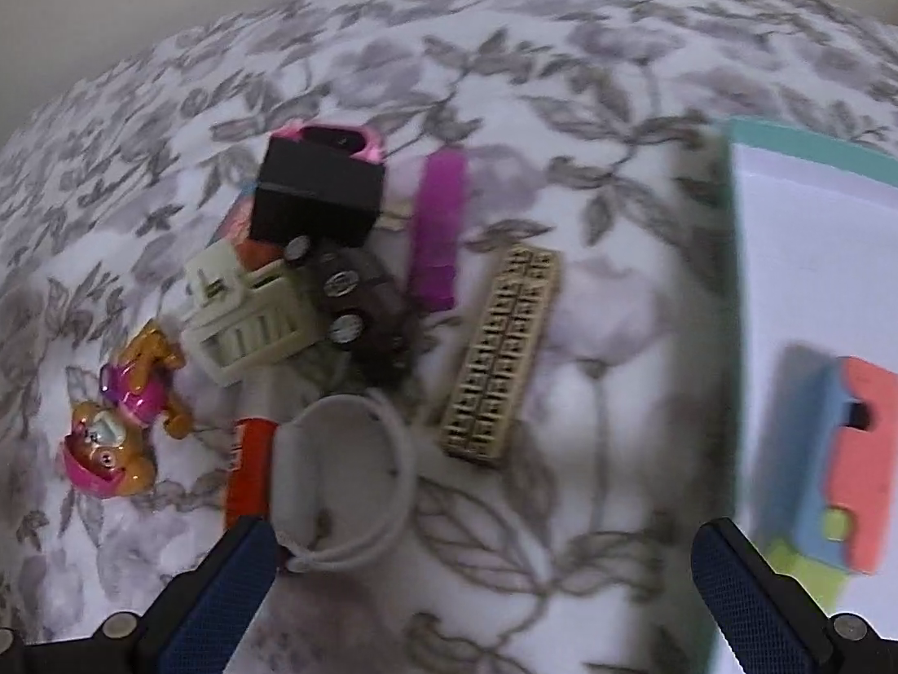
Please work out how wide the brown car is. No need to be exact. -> 1 in
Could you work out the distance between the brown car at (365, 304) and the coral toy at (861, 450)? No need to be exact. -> 7 in
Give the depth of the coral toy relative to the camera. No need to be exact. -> 5 in
